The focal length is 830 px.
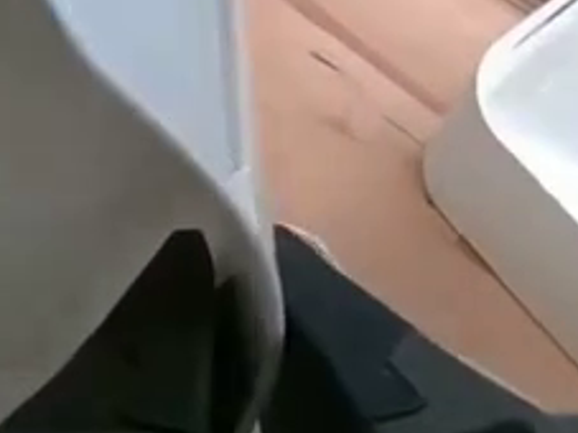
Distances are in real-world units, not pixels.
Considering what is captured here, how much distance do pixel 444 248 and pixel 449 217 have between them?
0.042 feet

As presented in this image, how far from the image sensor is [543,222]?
30.0 centimetres

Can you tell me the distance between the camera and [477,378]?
7.3 centimetres

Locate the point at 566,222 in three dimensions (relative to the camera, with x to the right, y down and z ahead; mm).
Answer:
(88, 1, 290)

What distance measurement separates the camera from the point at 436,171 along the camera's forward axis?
342 millimetres

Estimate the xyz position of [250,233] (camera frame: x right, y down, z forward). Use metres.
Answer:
(-0.005, 0.002, 0.093)

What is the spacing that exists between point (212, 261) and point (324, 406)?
0.029m

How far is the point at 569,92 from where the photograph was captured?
0.384 m

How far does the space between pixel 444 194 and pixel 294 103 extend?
0.239 feet

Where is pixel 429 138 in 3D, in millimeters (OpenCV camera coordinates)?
(58, -34, 368)

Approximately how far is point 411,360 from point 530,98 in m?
0.324

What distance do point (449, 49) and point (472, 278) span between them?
0.104 meters

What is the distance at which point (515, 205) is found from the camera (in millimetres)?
304

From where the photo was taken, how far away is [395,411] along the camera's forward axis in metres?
0.066

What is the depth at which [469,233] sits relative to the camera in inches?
13.51

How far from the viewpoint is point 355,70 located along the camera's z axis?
37.1 cm

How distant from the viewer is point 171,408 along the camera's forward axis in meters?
0.063

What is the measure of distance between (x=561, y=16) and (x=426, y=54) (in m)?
0.067
